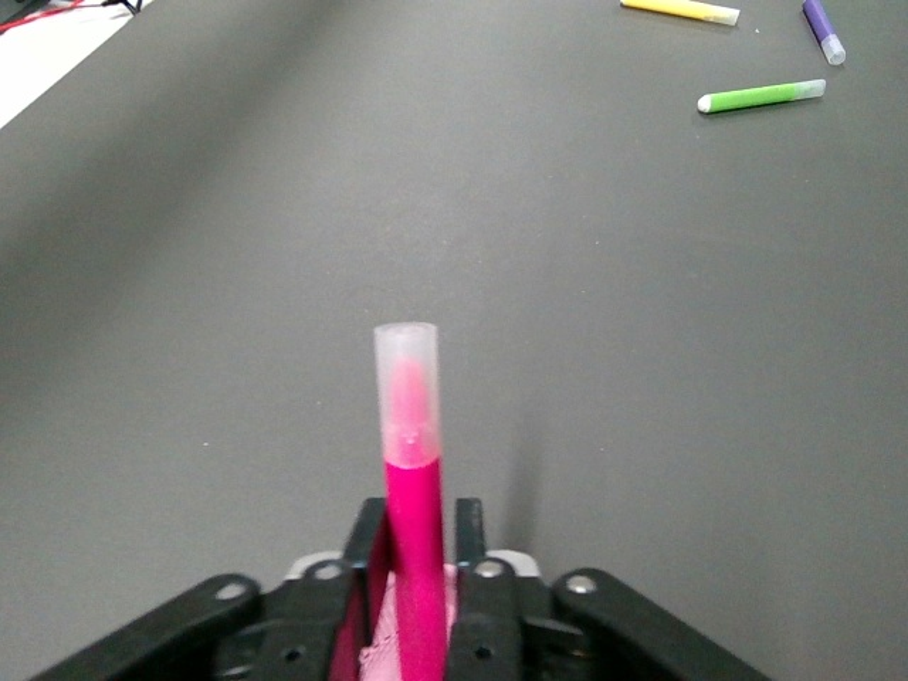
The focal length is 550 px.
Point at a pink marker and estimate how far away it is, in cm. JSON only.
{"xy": [405, 346], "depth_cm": 13.3}
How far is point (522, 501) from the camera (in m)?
0.294
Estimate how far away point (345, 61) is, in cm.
54.5
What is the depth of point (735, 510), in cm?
29.4
